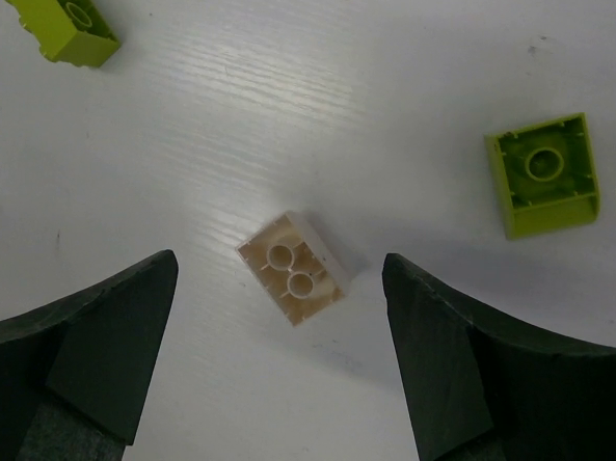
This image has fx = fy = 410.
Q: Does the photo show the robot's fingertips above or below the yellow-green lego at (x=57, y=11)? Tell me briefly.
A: The robot's fingertips appear below the yellow-green lego at (x=57, y=11) in the photo.
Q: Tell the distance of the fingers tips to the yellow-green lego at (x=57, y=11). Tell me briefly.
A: The yellow-green lego at (x=57, y=11) lies roughly 0.141 m from the fingertips.
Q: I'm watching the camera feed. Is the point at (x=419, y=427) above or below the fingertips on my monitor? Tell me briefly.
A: The point at (x=419, y=427) appears below the fingertips in the shot.
